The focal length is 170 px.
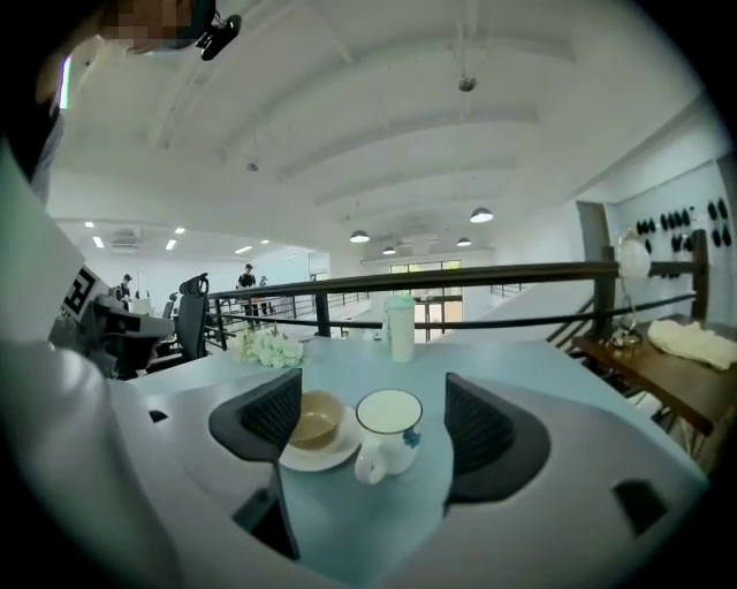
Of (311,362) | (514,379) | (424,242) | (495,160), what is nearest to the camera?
(514,379)

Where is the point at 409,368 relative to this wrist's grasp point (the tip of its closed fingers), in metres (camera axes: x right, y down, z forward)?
(0.110, 0.157, 0.329)

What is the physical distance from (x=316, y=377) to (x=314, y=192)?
483.1 cm

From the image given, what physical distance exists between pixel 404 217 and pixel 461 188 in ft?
6.544

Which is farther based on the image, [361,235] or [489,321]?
[361,235]

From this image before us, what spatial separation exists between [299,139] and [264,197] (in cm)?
159.1

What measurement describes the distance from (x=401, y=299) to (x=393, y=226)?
5.945m

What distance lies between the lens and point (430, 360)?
46.7 cm

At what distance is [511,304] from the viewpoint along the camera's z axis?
1.597 m

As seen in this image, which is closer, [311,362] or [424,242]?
[311,362]

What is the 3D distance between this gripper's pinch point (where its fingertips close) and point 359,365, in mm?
409

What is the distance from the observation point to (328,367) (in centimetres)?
47.2

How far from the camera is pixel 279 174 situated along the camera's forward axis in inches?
128.23

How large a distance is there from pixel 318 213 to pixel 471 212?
4.708m

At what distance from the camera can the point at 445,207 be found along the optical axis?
462.5 cm

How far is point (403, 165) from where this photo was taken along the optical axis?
3277 millimetres

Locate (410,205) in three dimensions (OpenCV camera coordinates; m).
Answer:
(1.155, -2.456, 4.687)

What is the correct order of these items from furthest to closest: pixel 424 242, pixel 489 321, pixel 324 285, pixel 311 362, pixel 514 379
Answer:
pixel 424 242 > pixel 324 285 > pixel 489 321 > pixel 311 362 > pixel 514 379

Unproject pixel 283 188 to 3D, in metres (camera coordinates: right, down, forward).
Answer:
(-2.143, -2.524, 3.686)

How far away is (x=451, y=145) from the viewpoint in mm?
2588

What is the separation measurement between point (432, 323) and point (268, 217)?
4430 mm

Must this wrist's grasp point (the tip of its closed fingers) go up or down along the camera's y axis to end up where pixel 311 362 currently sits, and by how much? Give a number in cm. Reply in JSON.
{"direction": "down", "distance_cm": 17.3}

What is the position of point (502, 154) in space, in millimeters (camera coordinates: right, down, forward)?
(2710, -2784, 2507)

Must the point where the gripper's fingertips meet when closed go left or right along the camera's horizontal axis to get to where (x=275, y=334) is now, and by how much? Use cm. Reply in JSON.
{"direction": "left", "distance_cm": 34.7}

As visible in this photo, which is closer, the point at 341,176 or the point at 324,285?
the point at 324,285

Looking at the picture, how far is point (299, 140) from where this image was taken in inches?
97.44

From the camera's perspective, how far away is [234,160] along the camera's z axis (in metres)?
2.300
